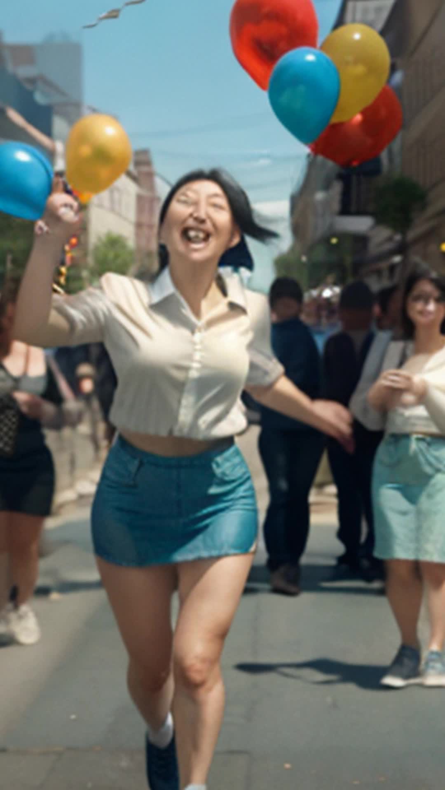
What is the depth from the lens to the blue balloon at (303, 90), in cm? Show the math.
Edge pixels: (305, 47), (305, 145)
Actual span across the view ≈ 28.8 cm
Apparent span = 145 − 47 = 98 px
Focal length ≈ 1350 px
Distance = focal length × actual span / apparent span = 1350 × 28.8 / 98 = 396.7 cm
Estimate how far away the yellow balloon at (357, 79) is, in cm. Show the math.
Edge pixels: (347, 24), (347, 121)
Actual span across the view ≈ 30.6 cm
Apparent span = 121 − 24 = 97 px
Distance = focal length × actual span / apparent span = 1350 × 30.6 / 97 = 425.9 cm
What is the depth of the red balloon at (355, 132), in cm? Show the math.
Edge pixels: (313, 154), (397, 96)
Actual span across the view ≈ 33.8 cm
Apparent span = √((397 − 313)² + (154 − 96)²) = 102 px
Distance = focal length × actual span / apparent span = 1350 × 33.8 / 102 = 447.4 cm
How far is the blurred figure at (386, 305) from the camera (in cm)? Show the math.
Edge pixels: (393, 284), (391, 332)
Actual span across the view ≈ 25.8 cm
Apparent span = √((393 − 391)² + (332 − 284)²) = 48 px
Distance = focal length × actual span / apparent span = 1350 × 25.8 / 48 = 725.6 cm
